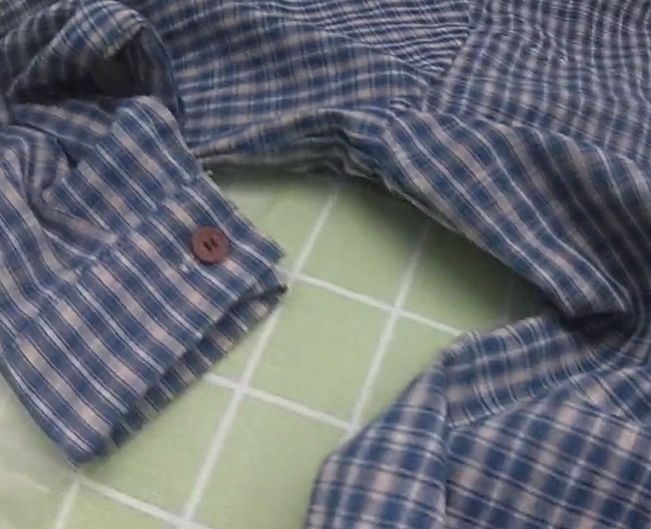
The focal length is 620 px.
<question>the camera and the point at (431,357) more than 10 inches apart? (Y/N)</question>
<answer>N.</answer>
<question>Let me know the depth of the point at (190,351).</question>
<answer>Roughly 7.5 inches.</answer>
<question>What's the depth to the point at (519,24)?</question>
<answer>Roughly 12.1 inches.</answer>
<question>So how far is the point at (176,139) from the point at (431,357)?</question>
<answer>Roughly 4.6 inches.</answer>
<question>Ranking the point at (58,171) and the point at (37,503) by distance from the camera, which comes out farther?</question>
<answer>The point at (58,171).</answer>
<question>Where along the depth axis is the point at (176,139), counting from the camera?</question>
<answer>Roughly 8.3 inches.</answer>
<question>What's the depth of the point at (68,8) in this frame?</question>
<answer>Roughly 8.9 inches.</answer>
